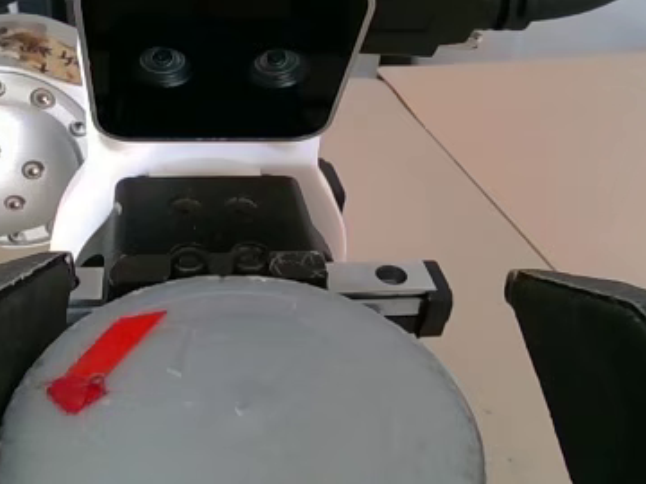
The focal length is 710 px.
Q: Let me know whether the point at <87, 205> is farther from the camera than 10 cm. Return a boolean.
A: true
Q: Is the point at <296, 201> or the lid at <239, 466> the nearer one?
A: That would be the lid at <239, 466>.
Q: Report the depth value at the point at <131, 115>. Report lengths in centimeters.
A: About 11.3 cm from the camera.
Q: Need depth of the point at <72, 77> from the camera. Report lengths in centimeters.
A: Around 18.5 cm.
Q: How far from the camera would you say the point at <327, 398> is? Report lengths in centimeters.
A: Maybe 7.5 cm.
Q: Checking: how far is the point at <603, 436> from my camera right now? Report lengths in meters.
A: Looks like 0.082 m.
